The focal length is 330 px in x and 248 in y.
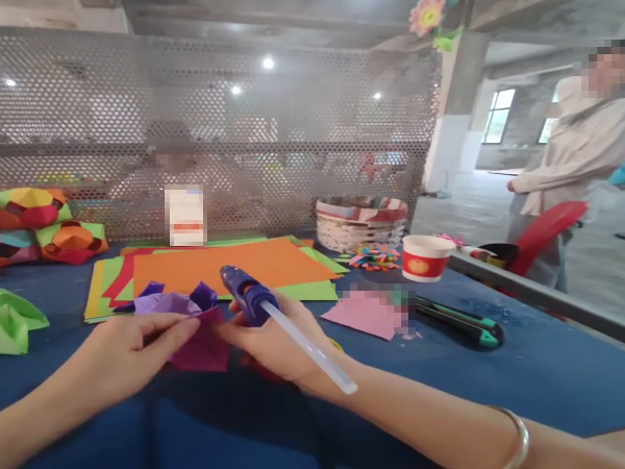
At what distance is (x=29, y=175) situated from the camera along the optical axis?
2246 mm

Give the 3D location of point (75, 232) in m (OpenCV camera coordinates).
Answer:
(-0.406, -0.004, 0.503)

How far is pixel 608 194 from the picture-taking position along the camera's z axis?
164.7 centimetres

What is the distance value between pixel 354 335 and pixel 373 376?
139mm

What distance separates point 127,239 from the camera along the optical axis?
2.087 ft

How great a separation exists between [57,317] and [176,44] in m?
6.06

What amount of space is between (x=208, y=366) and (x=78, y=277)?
1.194ft

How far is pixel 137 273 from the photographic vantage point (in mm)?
492

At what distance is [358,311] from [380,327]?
39 millimetres

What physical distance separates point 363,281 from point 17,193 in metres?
0.58

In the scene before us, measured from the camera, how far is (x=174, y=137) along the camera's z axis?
1.24 meters

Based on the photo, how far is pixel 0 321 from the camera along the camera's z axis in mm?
301

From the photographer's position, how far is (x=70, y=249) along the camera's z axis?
50.6 cm

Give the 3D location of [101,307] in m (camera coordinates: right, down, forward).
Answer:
(-0.268, 0.124, 0.383)

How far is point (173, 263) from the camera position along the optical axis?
0.54m

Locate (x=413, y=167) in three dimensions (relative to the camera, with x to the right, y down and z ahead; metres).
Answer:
(0.222, -0.205, 0.812)

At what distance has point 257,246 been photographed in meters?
0.64
